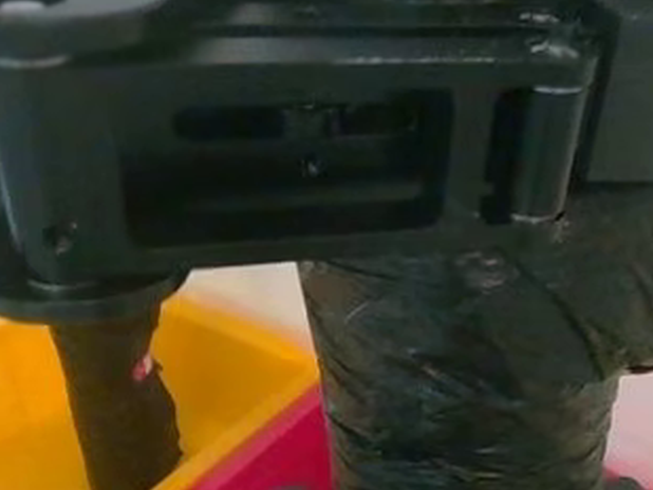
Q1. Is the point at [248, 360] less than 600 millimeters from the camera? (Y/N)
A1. Y

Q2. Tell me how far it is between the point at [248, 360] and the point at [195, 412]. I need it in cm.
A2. 5.8 centimeters

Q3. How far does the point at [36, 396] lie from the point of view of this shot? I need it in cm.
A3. 48.2 centimeters

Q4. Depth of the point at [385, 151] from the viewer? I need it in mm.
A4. 85 millimeters

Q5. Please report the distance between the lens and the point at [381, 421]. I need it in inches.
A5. 4.6 inches

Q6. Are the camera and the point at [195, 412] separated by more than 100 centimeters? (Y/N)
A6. N

